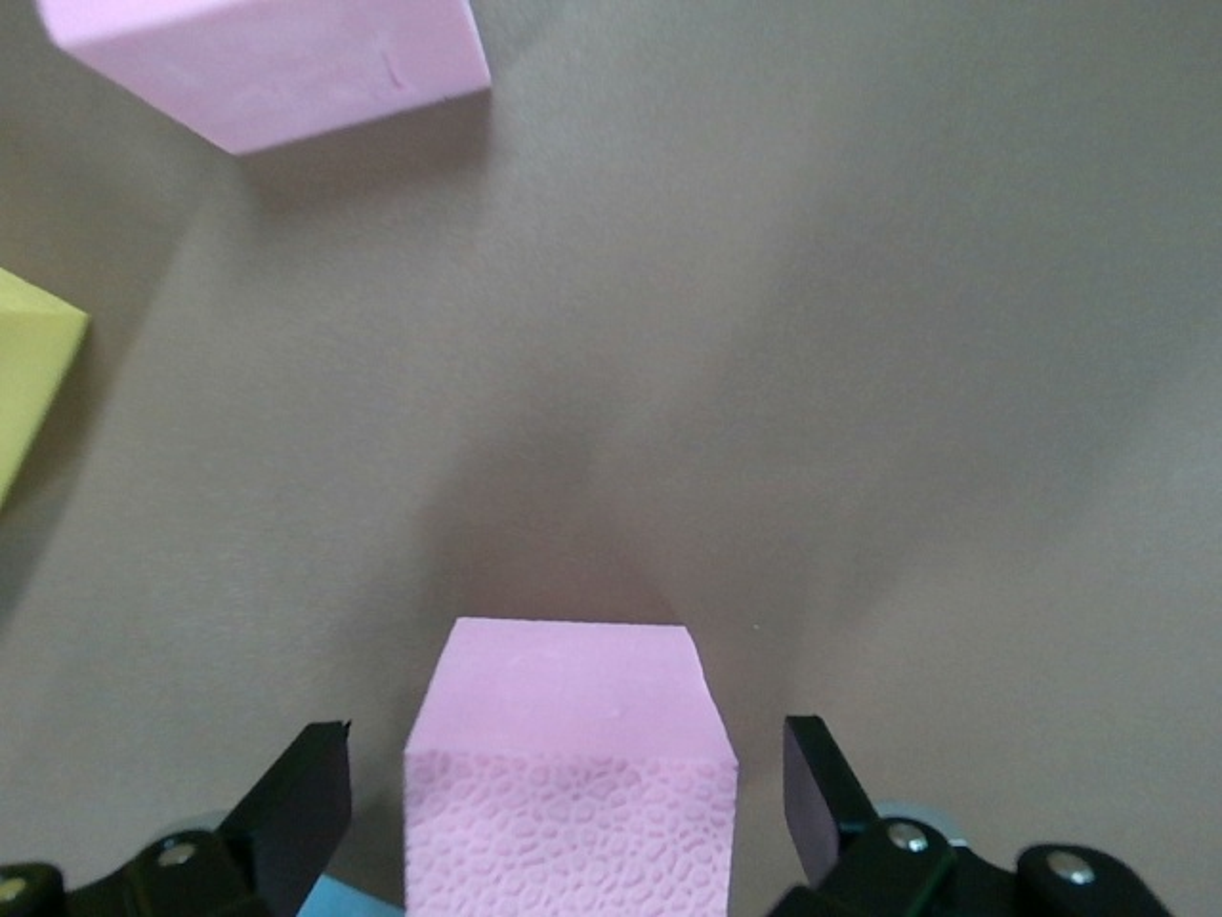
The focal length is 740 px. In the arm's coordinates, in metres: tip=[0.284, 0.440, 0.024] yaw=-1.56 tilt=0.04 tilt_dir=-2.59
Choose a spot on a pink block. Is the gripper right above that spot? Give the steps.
Pink block: pixel (569, 765)
Spot straight below the gripper: (567, 730)
Error right in the image ≈ 0.002 m
Error up in the image ≈ 0.013 m (measured parallel to the ground, though from here the point appears below the landing spot)
Image right, in the arm's axes = (cos(yaw), sin(yaw)) = (cos(-1.56), sin(-1.56)) = (0.011, -1.000)
Image up, in the arm's axes = (-sin(yaw), cos(yaw)) = (1.000, 0.011)
Move = error right × image right + error up × image up = 0.002 × (0.011, -1.000) + 0.013 × (1.000, 0.011) = (0.013, -0.002) m
New position = tip + move = (0.284, 0.440) + (0.013, -0.002) = (0.297, 0.438) m
Length of the move = √(0.013² + (-0.002)²) = 0.013 m
Lined up (within 0.02 m)? 0.013 < 0.02, so yes
